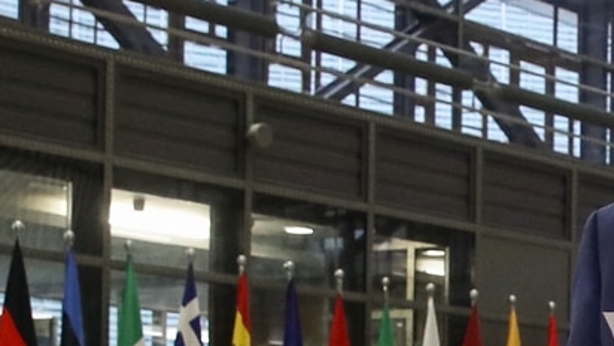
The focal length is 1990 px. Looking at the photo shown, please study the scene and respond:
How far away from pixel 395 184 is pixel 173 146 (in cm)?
209

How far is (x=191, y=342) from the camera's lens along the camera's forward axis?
36.1 ft

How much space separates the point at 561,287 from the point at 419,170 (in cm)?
181

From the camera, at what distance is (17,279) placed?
10274mm

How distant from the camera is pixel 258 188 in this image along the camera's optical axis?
40.4 feet

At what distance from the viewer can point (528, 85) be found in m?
14.9

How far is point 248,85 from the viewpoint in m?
12.3

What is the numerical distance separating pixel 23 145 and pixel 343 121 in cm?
276

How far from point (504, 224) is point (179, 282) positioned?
11.2 feet

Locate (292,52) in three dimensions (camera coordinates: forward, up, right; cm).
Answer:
(1282, 77, -9)

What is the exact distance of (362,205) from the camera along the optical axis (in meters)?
13.1

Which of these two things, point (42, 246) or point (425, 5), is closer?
point (42, 246)

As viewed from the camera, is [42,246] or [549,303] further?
[549,303]

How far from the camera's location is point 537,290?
14.5 meters

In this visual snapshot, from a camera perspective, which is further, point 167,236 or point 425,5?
point 425,5

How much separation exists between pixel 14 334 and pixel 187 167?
2.06 m

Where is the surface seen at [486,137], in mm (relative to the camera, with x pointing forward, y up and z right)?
(14279, 253, 1291)

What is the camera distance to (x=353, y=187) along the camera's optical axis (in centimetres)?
1307

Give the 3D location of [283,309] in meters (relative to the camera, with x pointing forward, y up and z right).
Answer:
(12.25, -0.84, -0.14)

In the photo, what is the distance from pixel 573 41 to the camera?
15.5 meters

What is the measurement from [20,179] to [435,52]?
4.10 m
